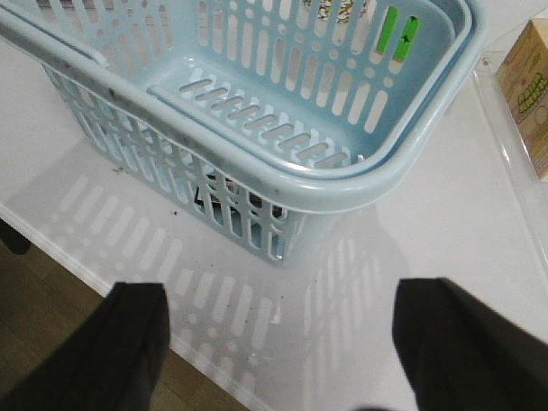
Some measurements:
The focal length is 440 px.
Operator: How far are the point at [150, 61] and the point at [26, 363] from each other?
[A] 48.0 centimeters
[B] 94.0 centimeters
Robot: [B]
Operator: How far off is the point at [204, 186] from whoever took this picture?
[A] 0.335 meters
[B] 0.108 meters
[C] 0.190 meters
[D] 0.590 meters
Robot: [A]
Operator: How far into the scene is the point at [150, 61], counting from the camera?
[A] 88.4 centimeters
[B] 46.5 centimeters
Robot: [B]
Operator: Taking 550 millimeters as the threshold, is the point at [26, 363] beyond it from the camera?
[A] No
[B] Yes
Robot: [B]
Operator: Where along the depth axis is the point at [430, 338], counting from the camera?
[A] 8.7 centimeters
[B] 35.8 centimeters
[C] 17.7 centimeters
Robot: [A]
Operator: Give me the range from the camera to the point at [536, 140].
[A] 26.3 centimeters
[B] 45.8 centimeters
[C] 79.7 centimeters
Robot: [B]
